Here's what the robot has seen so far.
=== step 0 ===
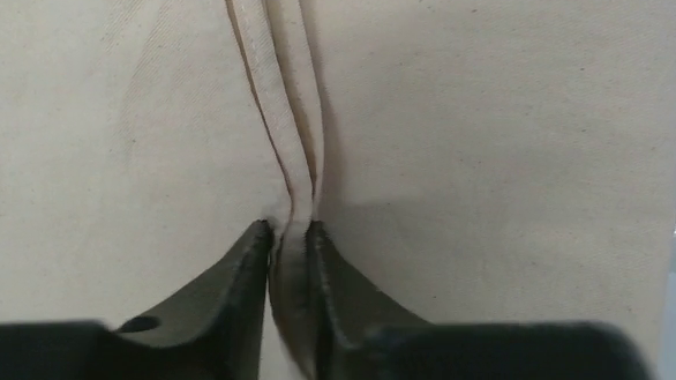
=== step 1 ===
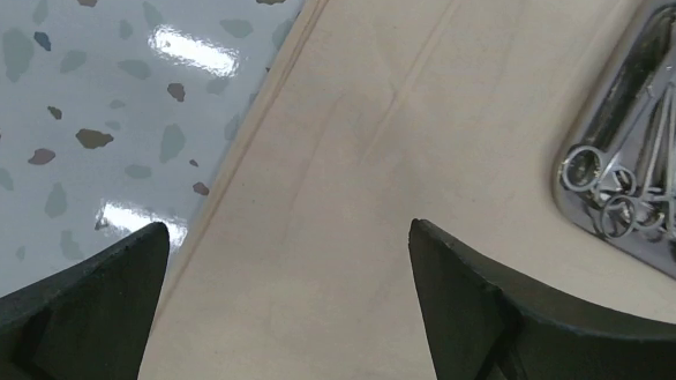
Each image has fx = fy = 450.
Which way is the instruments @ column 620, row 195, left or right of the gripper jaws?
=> right
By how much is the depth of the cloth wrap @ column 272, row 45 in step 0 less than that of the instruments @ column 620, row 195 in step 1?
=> 14.4 cm
